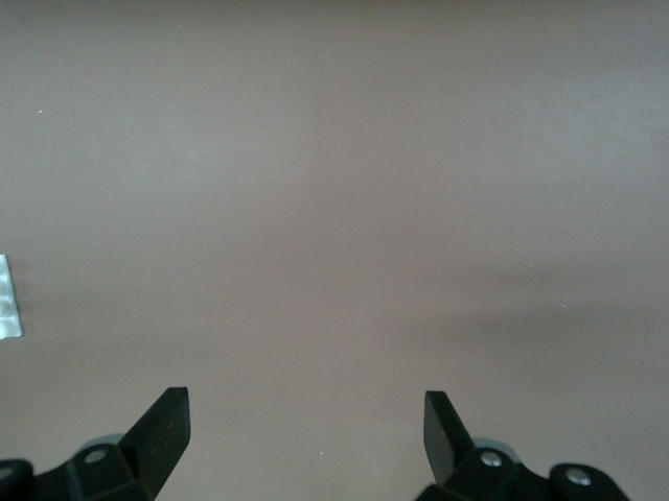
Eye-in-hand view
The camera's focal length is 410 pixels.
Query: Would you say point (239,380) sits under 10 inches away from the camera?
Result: no
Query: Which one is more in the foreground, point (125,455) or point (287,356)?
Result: point (125,455)
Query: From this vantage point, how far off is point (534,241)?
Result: 22.3 inches
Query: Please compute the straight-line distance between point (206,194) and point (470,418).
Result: 20.2 inches
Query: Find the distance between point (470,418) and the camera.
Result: 24.0 inches
